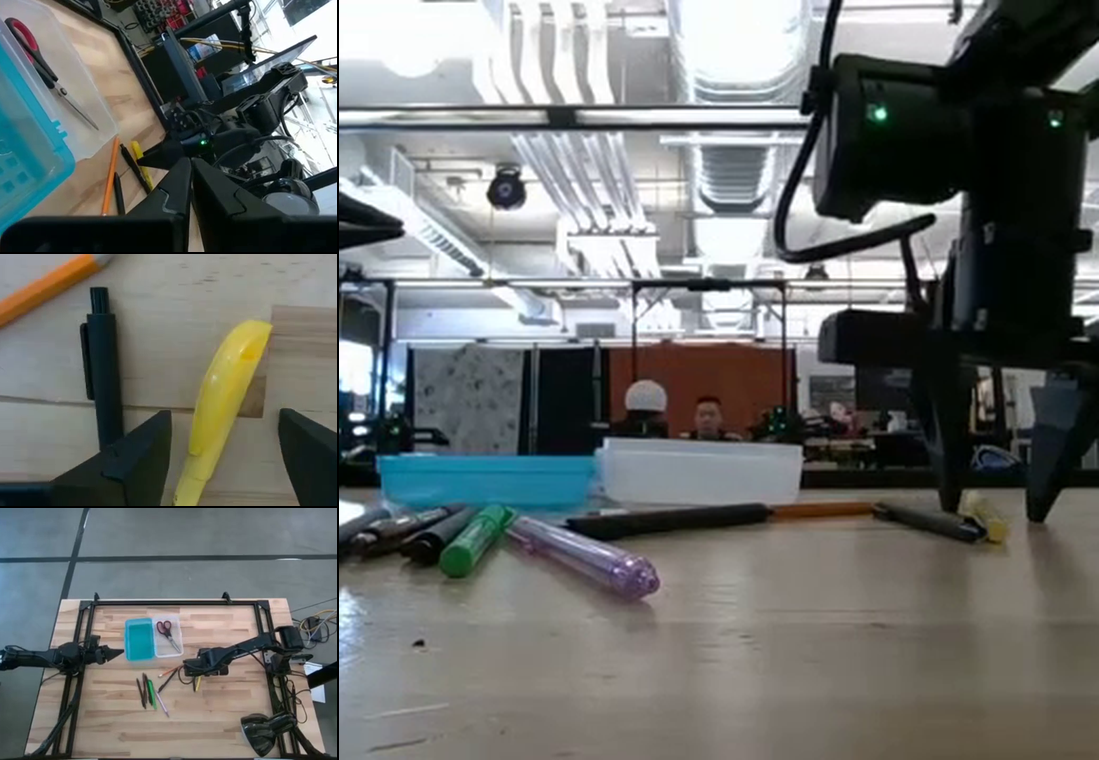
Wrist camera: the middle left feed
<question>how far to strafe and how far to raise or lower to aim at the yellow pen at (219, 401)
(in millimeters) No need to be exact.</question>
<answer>left 6mm, up 15mm</answer>
